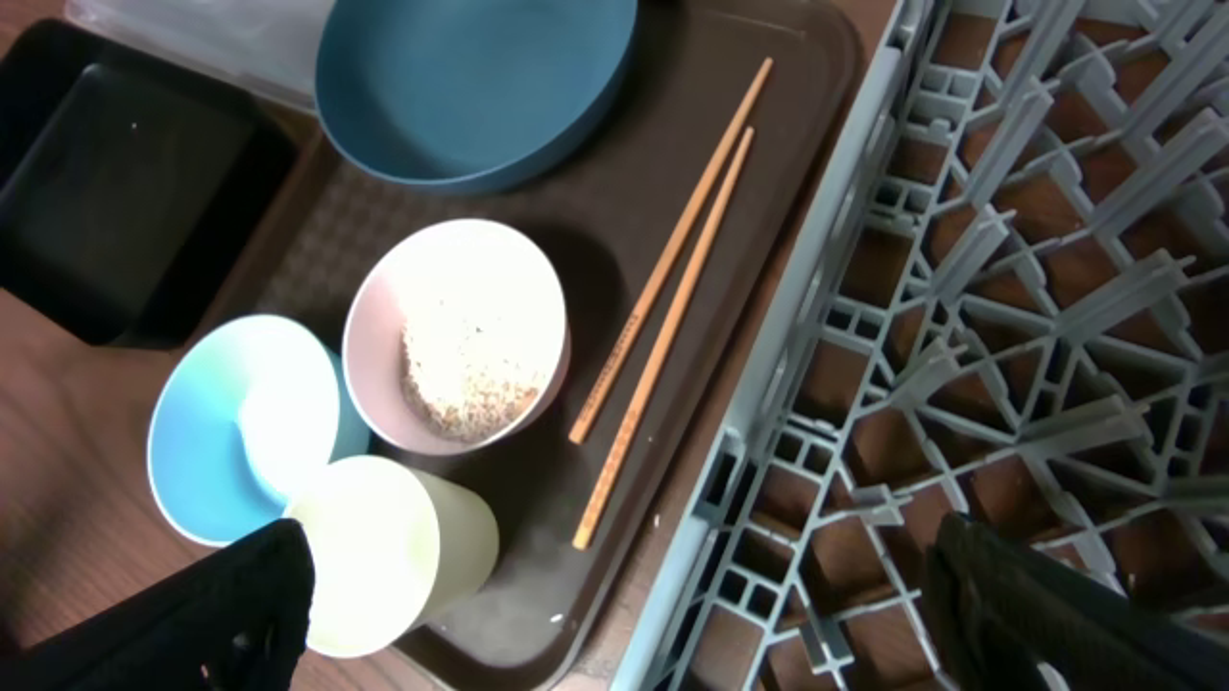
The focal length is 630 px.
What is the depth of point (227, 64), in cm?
45.7
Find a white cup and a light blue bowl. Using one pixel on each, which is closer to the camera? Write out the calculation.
White cup: pixel (394, 557), depth ≈ 24.5 cm
Light blue bowl: pixel (231, 423), depth ≈ 36.9 cm
Compare the depths: 24.5 < 36.9
Answer: white cup
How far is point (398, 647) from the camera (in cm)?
31.5
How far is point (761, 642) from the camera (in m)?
0.258
